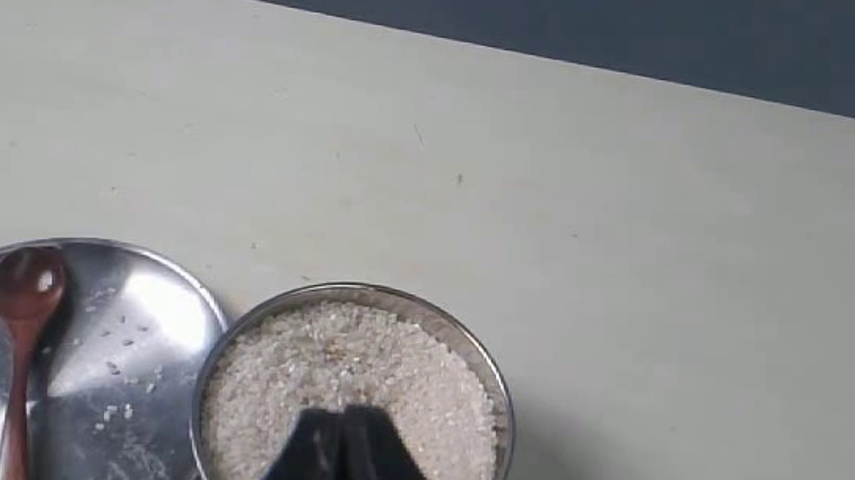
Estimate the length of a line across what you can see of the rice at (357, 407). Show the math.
True span ≈ 12.6 cm
Edge pixels: (206, 397), (493, 417)
Apparent span = sqrt((493 - 206)^2 + (417 - 397)^2) = 288 px
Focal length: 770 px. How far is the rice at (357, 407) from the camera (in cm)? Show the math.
Depth = focal length * true span / apparent span = 770 * 12.6 / 288 = 33.7 cm
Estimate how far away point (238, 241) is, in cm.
48.8
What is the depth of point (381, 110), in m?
0.592
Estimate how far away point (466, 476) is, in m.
0.322
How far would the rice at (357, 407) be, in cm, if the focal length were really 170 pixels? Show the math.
Depth = focal length * true span / apparent span = 170 * 12.6 / 288 = 7.4 cm
